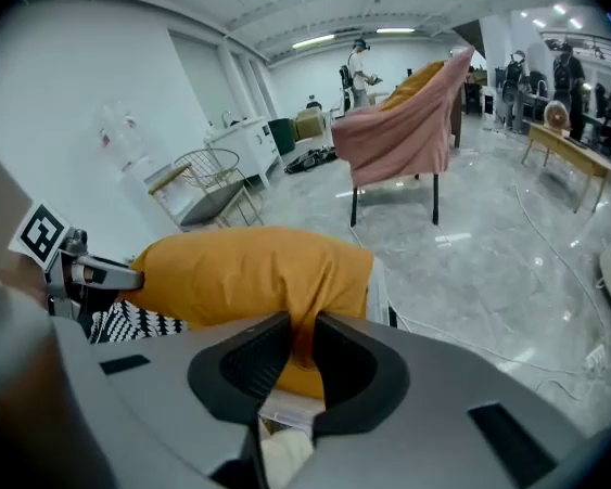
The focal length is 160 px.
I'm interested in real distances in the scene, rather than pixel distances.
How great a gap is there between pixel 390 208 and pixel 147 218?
5.554ft

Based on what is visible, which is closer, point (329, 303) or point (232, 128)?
point (329, 303)

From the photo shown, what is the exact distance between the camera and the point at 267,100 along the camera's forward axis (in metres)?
3.632

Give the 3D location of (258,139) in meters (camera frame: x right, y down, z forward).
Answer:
(-0.592, -1.338, 1.802)

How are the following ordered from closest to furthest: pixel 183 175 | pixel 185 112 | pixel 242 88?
1. pixel 183 175
2. pixel 185 112
3. pixel 242 88

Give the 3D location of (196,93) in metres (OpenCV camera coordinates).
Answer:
(-1.498, -2.062, 1.460)

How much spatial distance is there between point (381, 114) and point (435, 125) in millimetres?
249

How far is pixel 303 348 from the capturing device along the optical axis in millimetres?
103

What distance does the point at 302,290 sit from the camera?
10.5 cm

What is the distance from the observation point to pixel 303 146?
3.041m

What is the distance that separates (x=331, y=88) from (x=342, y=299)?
20.950 feet

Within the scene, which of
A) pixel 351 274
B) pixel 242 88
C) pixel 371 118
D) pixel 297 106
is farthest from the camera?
pixel 297 106

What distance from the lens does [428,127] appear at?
1.676 ft

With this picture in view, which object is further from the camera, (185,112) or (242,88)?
(242,88)

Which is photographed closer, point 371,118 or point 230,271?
point 230,271

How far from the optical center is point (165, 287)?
12.8cm

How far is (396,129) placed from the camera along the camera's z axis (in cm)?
55.6

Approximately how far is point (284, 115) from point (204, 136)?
4375 millimetres

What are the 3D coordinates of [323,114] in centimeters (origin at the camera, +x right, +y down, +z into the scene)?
(61.3, -407.4, 424.9)

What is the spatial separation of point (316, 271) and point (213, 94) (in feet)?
10.700

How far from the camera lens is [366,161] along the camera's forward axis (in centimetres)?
74.1

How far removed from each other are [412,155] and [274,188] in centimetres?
150.8

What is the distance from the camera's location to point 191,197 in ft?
3.363
